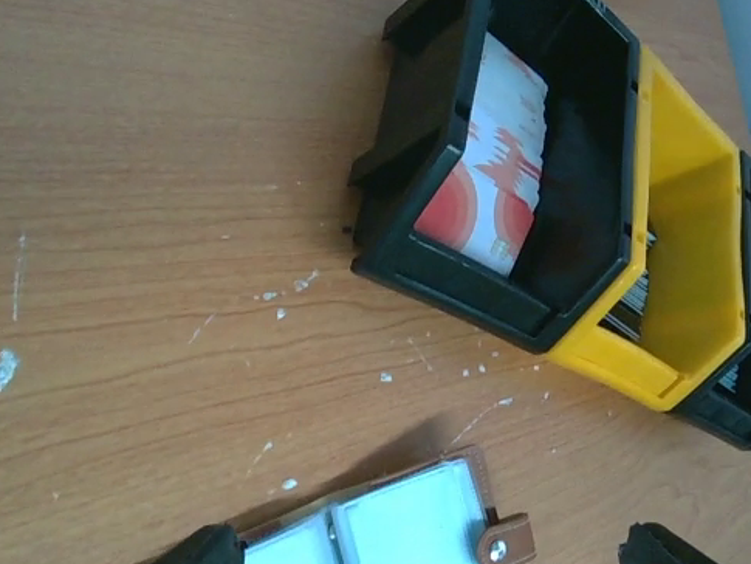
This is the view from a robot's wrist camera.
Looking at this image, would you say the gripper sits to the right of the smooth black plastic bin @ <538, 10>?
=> no
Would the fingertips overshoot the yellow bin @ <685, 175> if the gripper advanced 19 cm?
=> no
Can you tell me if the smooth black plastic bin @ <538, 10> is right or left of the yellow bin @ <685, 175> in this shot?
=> left
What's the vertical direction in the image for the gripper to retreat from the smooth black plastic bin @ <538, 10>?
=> down
